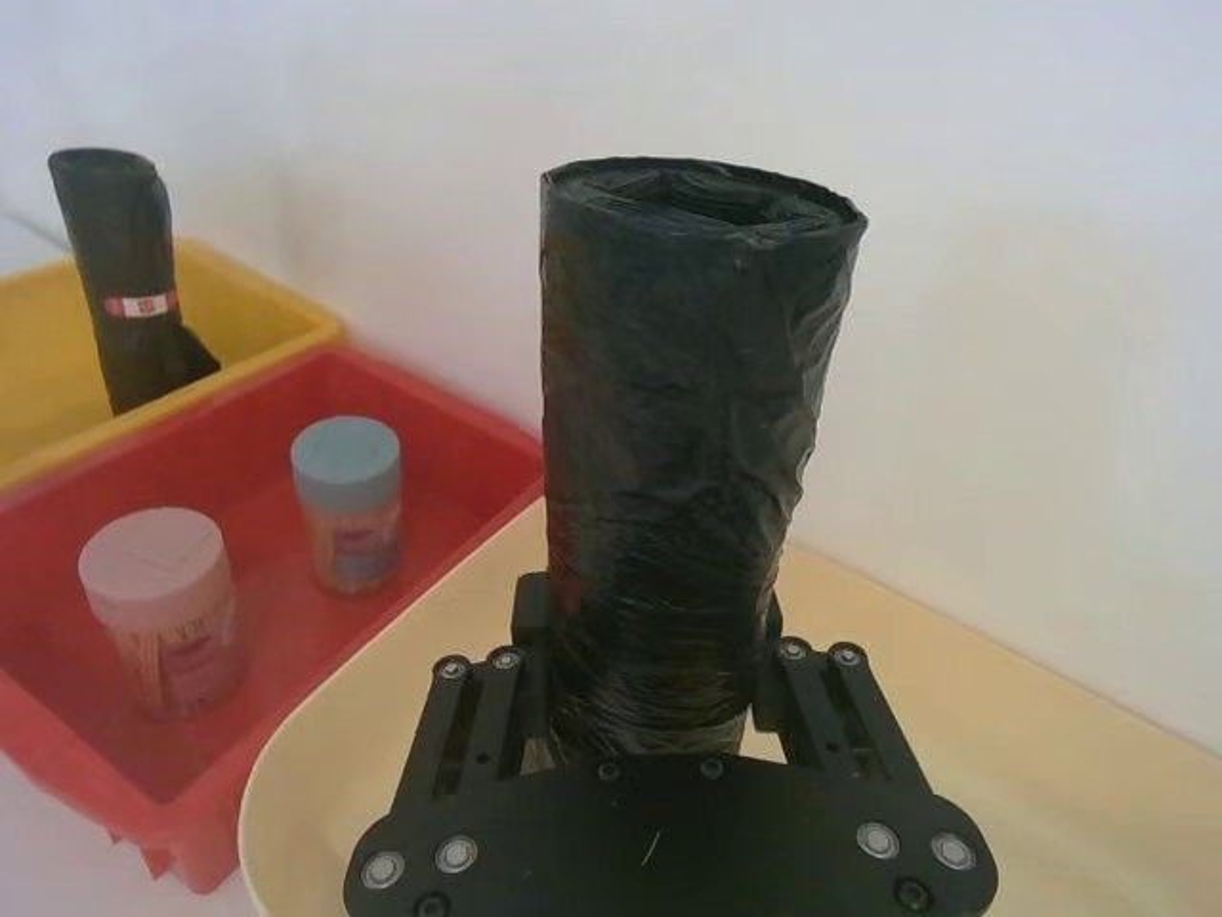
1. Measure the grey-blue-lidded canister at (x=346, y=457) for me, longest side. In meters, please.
About 0.090 m, I think.
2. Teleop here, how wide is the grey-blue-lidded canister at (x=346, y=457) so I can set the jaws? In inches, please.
1.7 in or so.
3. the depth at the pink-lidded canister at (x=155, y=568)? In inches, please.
Close to 11.1 in.
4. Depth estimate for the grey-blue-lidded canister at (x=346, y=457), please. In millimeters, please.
Maybe 346 mm.
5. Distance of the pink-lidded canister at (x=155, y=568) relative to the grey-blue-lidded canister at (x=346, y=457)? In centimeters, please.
Roughly 9.2 cm.
